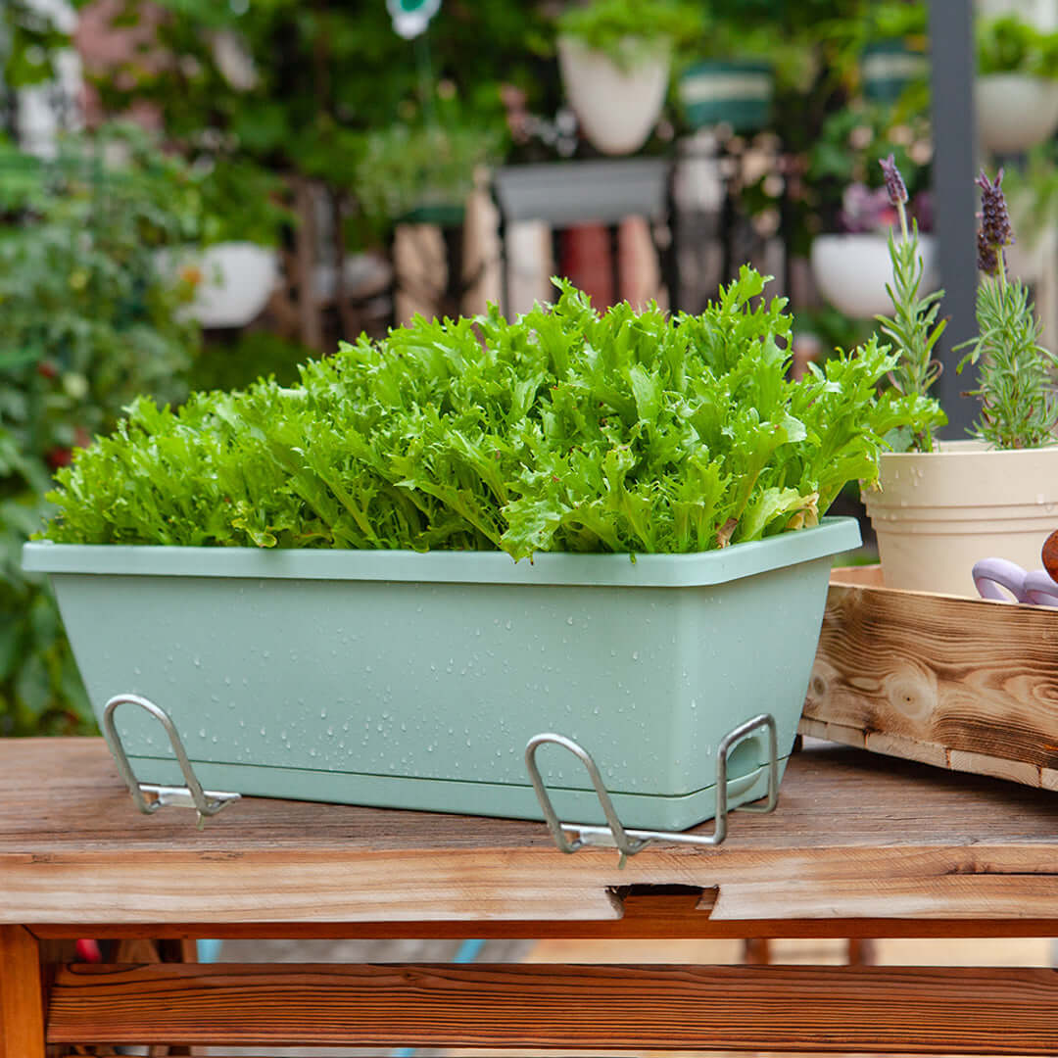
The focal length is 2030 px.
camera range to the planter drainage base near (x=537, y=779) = 96.6 cm
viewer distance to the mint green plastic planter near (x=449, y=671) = 100.5 cm
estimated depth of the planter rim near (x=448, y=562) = 98.5 cm
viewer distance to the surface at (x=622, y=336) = 97.6 cm
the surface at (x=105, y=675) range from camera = 110.1 cm
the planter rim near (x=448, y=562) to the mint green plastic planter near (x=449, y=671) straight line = 5.8 cm
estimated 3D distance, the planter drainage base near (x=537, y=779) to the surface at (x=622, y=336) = 21.6 cm
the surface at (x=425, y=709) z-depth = 101.9 cm
